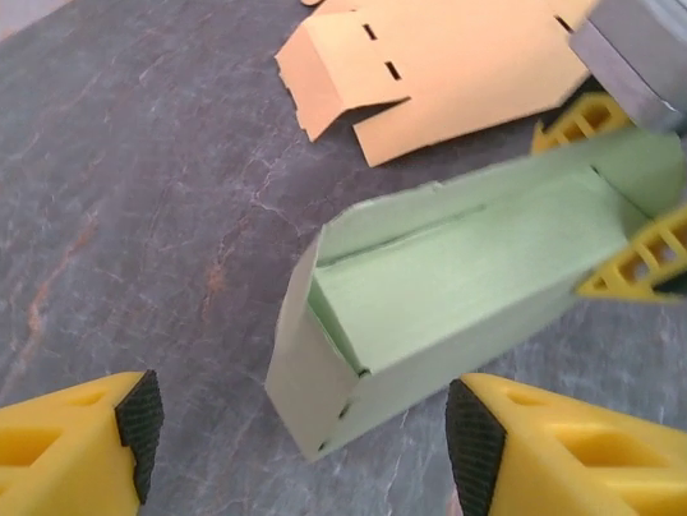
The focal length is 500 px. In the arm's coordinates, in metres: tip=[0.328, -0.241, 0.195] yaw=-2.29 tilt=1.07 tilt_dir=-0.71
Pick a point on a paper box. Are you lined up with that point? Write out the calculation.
Paper box: at (425, 280)
Where the gripper would land, going straight down: (318, 502)
Error right in the image: about 0.040 m
Error up in the image: about 0.052 m
Image right, in the arm's axes = (cos(yaw), sin(yaw)) = (cos(-2.29), sin(-2.29)) = (-0.659, -0.752)
Image up, in the arm's axes = (-sin(yaw), cos(yaw)) = (0.752, -0.659)
Move = error right * image right + error up * image up = 0.040 * (-0.659, -0.752) + 0.052 * (0.752, -0.659) = (0.013, -0.064) m
Target = tip + move = (0.328, -0.241) + (0.013, -0.064) = (0.341, -0.305) m
Length of the move = sqrt(0.013^2 + (-0.064)^2) = 0.065 m
Lined up (within 0.02 m)? 0.065 >= 0.02, so no
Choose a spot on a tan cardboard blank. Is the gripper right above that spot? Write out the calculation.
Tan cardboard blank: at (471, 56)
Where the gripper would land, going straight down: (318, 502)
Error right in the image: about 0.124 m
Error up in the image: about 0.285 m
Image right, in the arm's axes = (cos(yaw), sin(yaw)) = (cos(-2.29), sin(-2.29)) = (-0.659, -0.752)
Image up, in the arm's axes = (-sin(yaw), cos(yaw)) = (0.752, -0.659)
Move = error right * image right + error up * image up = 0.124 * (-0.659, -0.752) + 0.285 * (0.752, -0.659) = (0.133, -0.281) m
Target = tip + move = (0.328, -0.241) + (0.133, -0.281) = (0.461, -0.522) m
Length of the move = sqrt(0.133^2 + (-0.281)^2) = 0.311 m
Lined up (within 0.02 m)? 0.311 >= 0.02, so no
